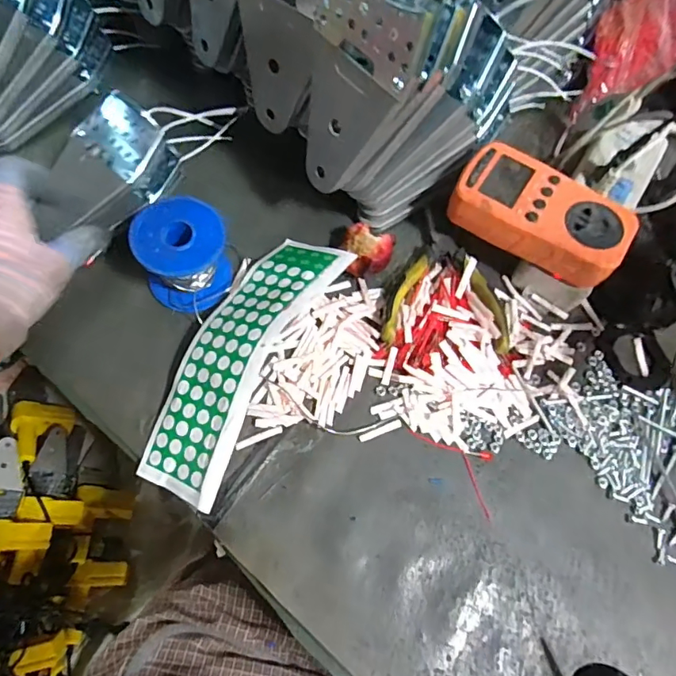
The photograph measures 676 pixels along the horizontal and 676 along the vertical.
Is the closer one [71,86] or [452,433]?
[452,433]

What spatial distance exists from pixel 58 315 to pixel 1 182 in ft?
0.35

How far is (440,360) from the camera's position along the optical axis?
1.216 feet

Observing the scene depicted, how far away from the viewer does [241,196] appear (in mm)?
440

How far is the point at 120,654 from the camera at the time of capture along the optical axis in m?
0.42

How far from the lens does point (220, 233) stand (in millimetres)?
345

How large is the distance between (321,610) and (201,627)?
16.9cm

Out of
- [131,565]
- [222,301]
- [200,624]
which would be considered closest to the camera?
[222,301]

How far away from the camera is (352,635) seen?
1.026 feet

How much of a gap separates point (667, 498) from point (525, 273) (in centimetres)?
19.3

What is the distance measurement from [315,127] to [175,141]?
133mm

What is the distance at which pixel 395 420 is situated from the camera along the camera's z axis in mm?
359

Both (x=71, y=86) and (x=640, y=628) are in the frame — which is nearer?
(x=640, y=628)

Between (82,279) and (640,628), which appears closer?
(640,628)

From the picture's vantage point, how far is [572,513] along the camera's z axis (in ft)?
1.15

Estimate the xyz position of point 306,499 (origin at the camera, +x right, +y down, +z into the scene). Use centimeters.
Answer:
(-2.2, 11.3, 33.9)

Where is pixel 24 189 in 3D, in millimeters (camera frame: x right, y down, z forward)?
(-209, -99, 324)

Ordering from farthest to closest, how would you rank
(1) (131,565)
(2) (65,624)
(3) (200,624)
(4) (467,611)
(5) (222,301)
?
(1) (131,565) > (2) (65,624) > (3) (200,624) > (5) (222,301) > (4) (467,611)

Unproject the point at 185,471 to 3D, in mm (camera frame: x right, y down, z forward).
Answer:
(-102, 90, 324)

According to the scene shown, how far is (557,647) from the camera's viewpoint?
0.32m

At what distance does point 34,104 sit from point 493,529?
1.639ft

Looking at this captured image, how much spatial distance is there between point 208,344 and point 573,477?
0.924 feet

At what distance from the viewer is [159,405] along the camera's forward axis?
351mm
